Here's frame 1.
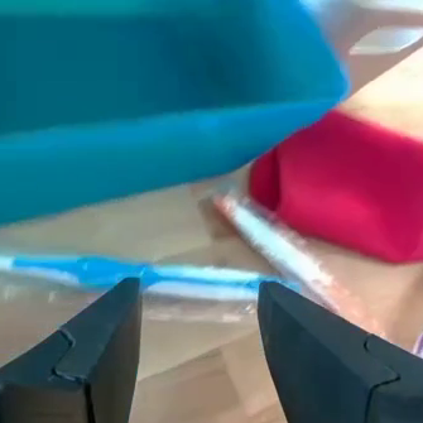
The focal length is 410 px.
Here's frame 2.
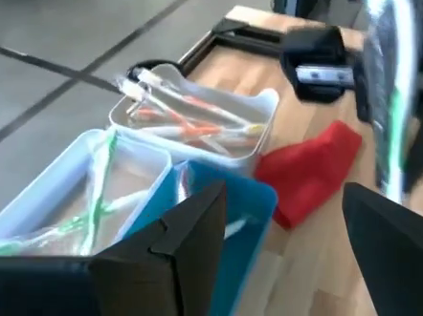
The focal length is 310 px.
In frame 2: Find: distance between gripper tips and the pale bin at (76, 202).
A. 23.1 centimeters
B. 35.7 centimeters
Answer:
B
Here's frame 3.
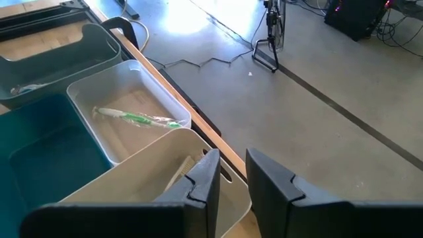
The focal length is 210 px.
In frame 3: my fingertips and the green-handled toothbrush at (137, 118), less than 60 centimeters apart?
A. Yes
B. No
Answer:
A
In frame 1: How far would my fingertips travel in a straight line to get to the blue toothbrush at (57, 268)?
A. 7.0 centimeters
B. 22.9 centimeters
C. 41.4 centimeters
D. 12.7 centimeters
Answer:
A
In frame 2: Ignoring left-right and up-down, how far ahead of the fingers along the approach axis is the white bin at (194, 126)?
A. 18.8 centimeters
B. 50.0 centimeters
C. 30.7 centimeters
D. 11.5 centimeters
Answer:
C
